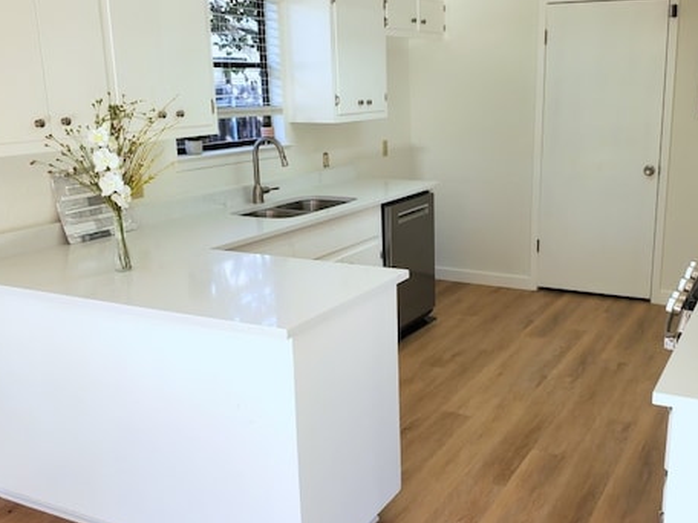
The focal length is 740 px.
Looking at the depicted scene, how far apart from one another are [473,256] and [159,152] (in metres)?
2.84

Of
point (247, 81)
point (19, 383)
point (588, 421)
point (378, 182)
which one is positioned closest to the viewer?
point (19, 383)

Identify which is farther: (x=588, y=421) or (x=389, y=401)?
(x=588, y=421)

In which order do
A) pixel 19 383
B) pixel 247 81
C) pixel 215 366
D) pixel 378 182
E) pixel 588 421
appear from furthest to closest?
pixel 378 182
pixel 247 81
pixel 588 421
pixel 19 383
pixel 215 366

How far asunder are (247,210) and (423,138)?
7.44ft

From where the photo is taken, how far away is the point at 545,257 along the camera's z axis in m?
5.39

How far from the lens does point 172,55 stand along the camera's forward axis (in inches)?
123

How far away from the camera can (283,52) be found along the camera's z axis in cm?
422

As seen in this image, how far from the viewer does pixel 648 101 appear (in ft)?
15.7

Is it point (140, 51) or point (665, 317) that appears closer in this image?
point (140, 51)

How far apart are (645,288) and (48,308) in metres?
3.99

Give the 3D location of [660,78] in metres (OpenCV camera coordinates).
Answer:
(2.03, -1.19, 4.72)

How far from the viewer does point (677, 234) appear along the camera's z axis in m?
4.88

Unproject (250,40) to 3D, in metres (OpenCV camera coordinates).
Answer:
(-0.53, -1.20, 4.09)

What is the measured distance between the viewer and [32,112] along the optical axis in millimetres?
2583

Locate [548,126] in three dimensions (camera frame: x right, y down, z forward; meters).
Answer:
(1.42, -0.96, 5.19)

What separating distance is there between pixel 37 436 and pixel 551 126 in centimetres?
389

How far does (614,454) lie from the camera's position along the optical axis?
9.87 ft

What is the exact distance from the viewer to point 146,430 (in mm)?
2378

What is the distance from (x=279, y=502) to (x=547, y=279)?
3714 millimetres

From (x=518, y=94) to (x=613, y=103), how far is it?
2.20 ft

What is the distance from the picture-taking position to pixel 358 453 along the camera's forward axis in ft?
7.85

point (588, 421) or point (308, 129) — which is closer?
point (588, 421)
